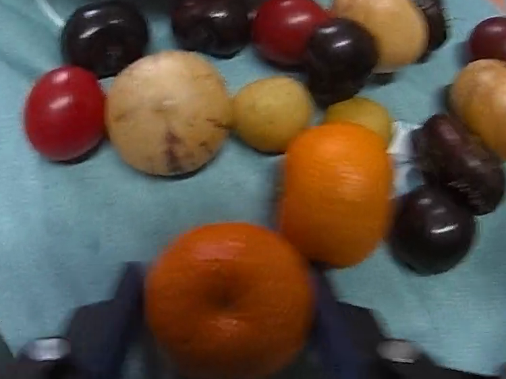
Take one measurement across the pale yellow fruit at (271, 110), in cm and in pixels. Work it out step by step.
Physical size ≈ 2.9 cm
Endpoints: (243, 141), (299, 81)
Size in the image = √((299 − 243)² + (141 − 81)²) = 82 px
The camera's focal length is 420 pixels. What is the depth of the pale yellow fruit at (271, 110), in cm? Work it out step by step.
Distance from the camera = focal length × physical size / size in the image = 420 × 2.9 / 82 = 14.9 cm
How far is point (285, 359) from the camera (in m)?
0.096
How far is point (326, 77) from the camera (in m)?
0.136
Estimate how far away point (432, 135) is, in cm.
13.7
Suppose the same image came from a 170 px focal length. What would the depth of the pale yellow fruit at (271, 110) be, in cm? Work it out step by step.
Distance from the camera = focal length × physical size / size in the image = 170 × 2.9 / 82 = 6.0 cm
